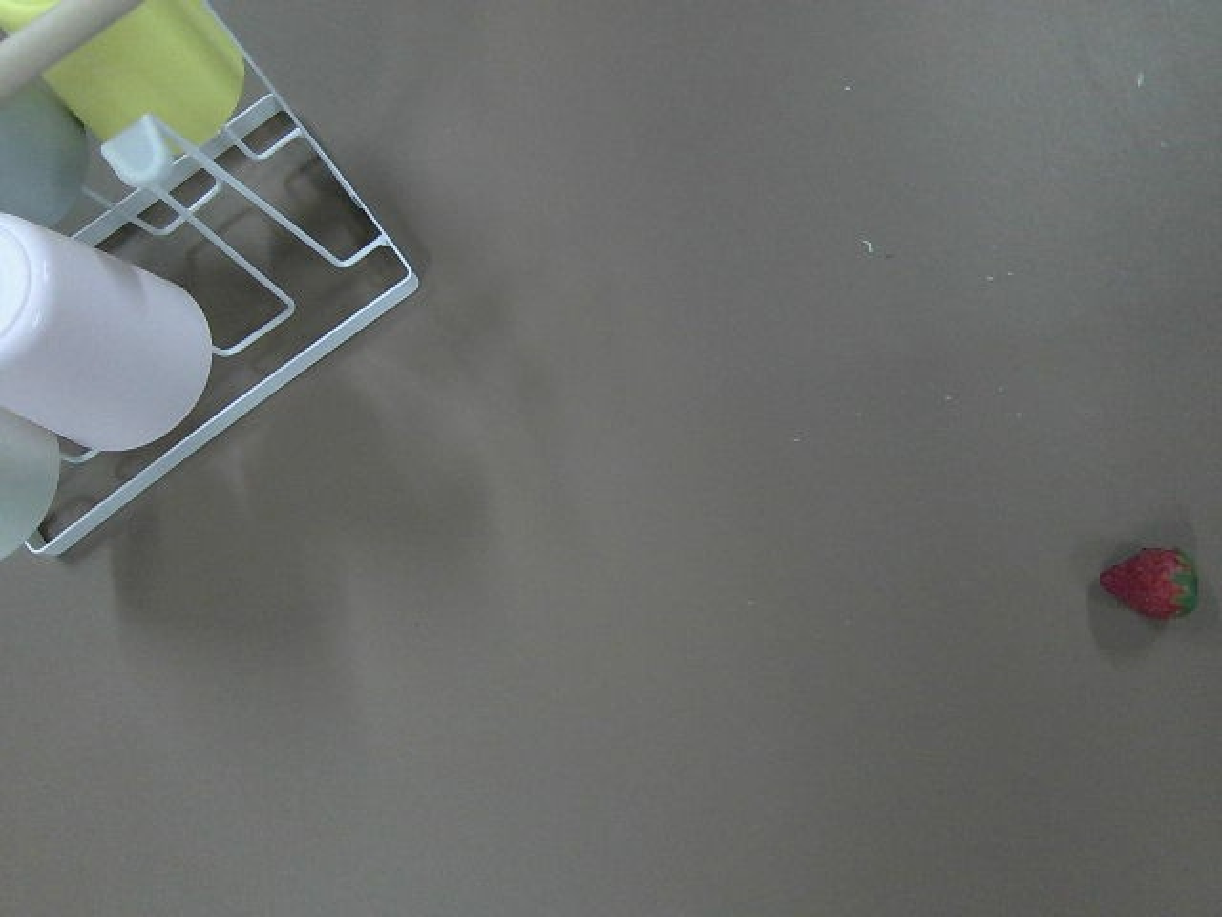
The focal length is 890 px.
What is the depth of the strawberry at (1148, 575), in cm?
37.2
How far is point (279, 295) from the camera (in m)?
0.425
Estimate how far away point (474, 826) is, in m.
0.399
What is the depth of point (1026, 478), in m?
0.412
